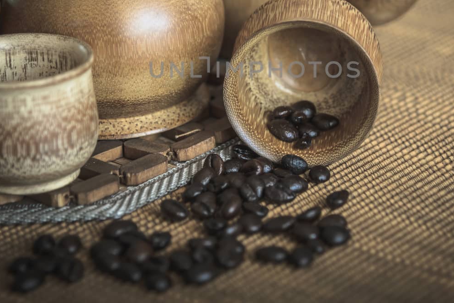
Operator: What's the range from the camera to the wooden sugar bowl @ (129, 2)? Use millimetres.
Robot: I'd say 488 millimetres.
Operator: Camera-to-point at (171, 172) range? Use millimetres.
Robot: The camera is 492 millimetres from the point at (171, 172).
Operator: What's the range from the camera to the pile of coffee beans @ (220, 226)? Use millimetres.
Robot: Its depth is about 455 millimetres.
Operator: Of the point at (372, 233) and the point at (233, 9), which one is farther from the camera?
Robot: Farther: the point at (233, 9)
